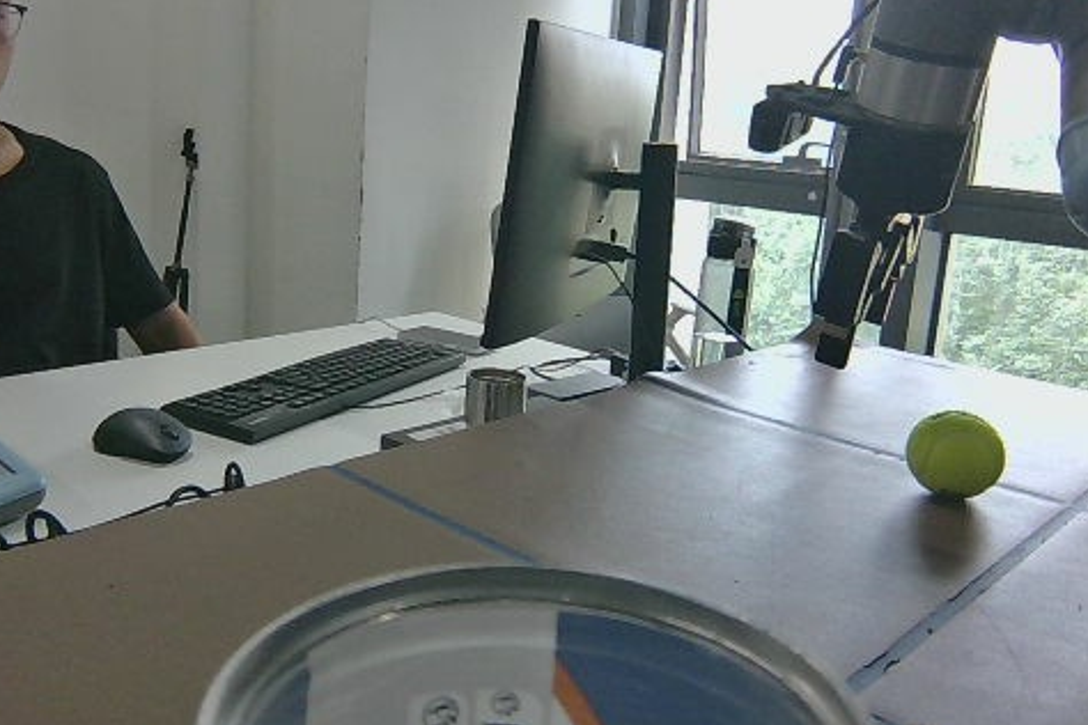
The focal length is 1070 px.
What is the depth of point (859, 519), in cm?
75.3
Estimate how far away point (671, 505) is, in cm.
76.3
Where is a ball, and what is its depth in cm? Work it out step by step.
Position in the image: (953, 448)
Edge pixels: (954, 411), (954, 496)
Size in the image = 496 - 411 = 85 px
Real size ≈ 6.2 cm
Depth = focal length * real size / size in the image = 1070 * 6.2 / 85 = 78.0 cm
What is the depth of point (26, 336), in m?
1.455
